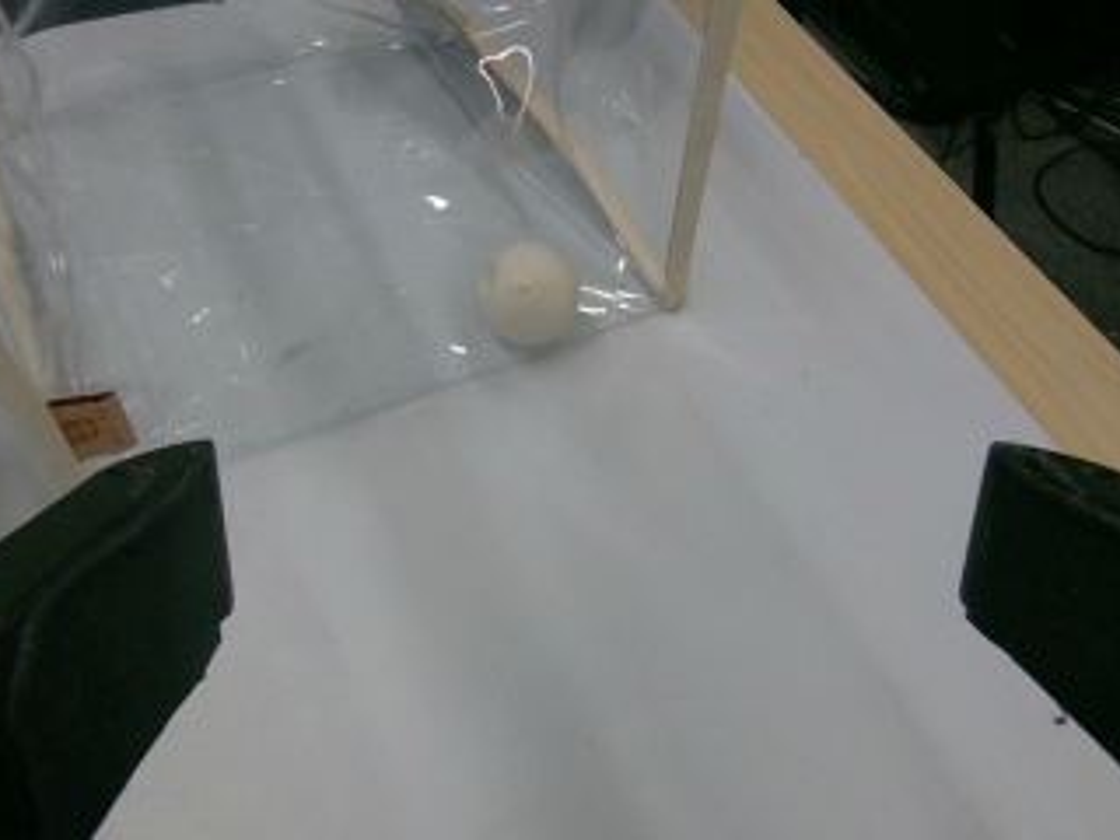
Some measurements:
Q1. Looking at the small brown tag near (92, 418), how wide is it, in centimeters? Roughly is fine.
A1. About 2 centimeters.

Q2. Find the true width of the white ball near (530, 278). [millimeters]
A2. 37 millimeters or so.

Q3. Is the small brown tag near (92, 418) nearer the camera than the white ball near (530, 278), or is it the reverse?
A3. The small brown tag is the nearer one.

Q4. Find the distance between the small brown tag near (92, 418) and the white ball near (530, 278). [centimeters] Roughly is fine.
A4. Straight line: 15 centimeters.

